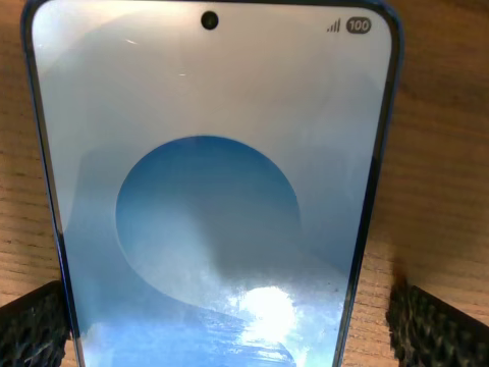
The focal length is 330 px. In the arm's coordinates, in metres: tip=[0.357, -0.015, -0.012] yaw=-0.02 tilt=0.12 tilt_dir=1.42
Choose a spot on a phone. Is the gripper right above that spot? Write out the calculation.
Phone: pixel (212, 101)
Going straight down, the gripper lands at: (230, 301)
Gap right in the picture ≈ -0.004 m
Gap up in the picture ≈ 0.057 m
Picture right, in the arm's axes = (cos(yaw), sin(yaw)) = (cos(-0.02), sin(-0.02)) = (1.000, -0.020)
Picture up, in the arm's axes = (-sin(yaw), cos(yaw)) = (0.020, 1.000)
Move = gap right * picture right + gap up * picture up = -0.004 * (1.000, -0.020) + 0.057 * (0.020, 1.000) = (-0.003, 0.057) m
Goal = tip + move = (0.357, -0.015) + (-0.003, 0.057) = (0.354, 0.042) m
Distance to move = sqrt((-0.003)^2 + 0.057^2) = 0.057 m
Lined up (within 0.02 m)? 0.057 >= 0.02, so no
